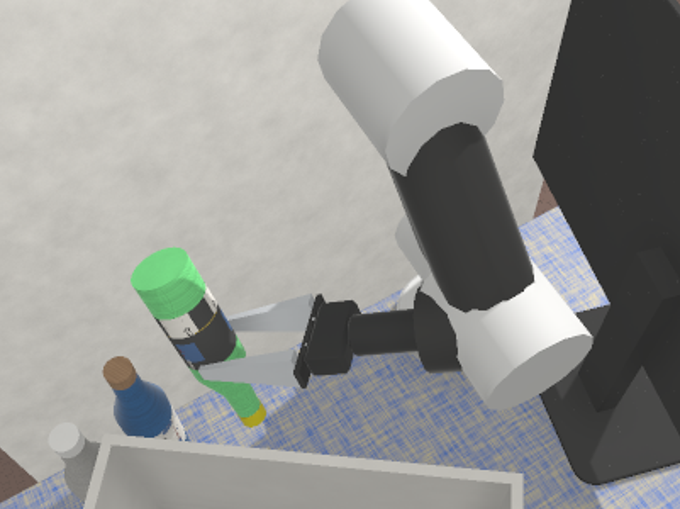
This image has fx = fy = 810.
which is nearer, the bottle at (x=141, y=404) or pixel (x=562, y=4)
the bottle at (x=141, y=404)
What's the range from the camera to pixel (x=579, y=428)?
978 millimeters
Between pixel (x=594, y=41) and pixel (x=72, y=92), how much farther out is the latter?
181 millimeters
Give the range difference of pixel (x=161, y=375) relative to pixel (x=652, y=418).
649 millimeters
